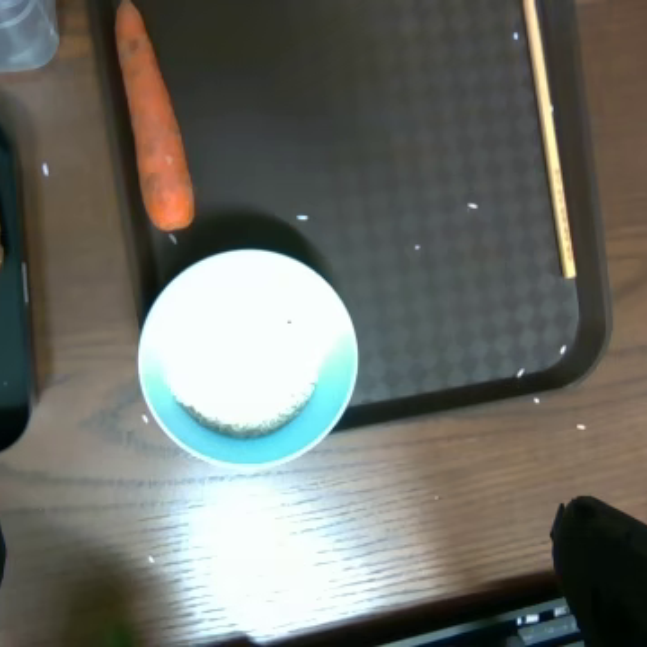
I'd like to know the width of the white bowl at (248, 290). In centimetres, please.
about 12.0 cm

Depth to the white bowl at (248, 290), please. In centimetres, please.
about 34.5 cm

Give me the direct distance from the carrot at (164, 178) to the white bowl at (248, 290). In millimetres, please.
about 79 mm

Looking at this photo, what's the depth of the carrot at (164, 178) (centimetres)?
about 32.8 cm

